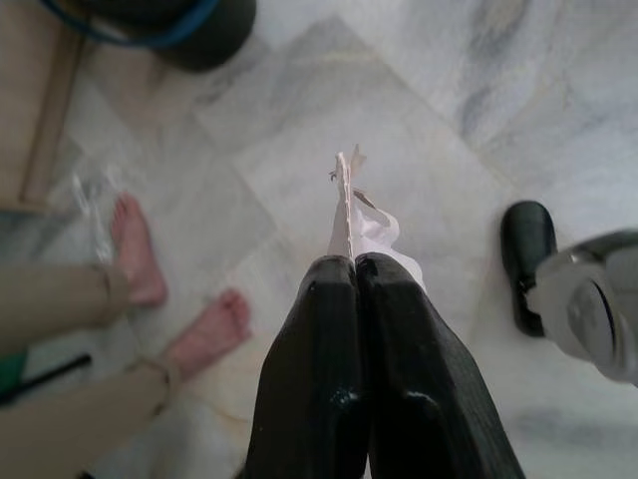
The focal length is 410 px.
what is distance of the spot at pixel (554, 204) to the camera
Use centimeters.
around 59 cm
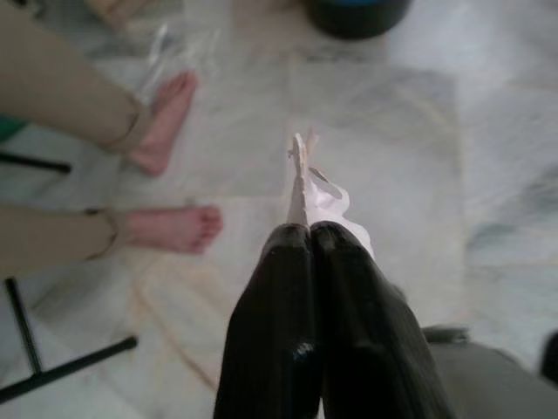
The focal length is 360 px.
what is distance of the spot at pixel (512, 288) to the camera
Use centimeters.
around 59 cm
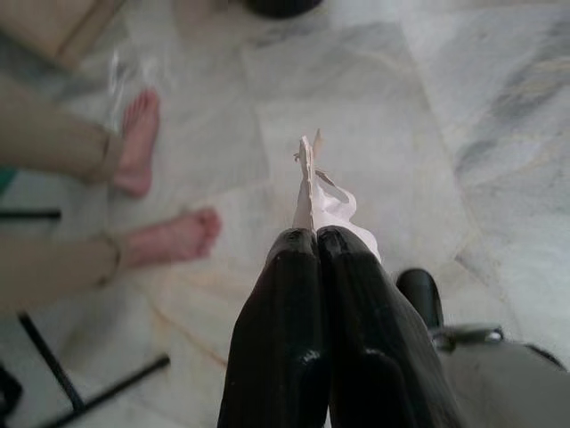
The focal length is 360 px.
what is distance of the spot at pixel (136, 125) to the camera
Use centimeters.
around 78 cm
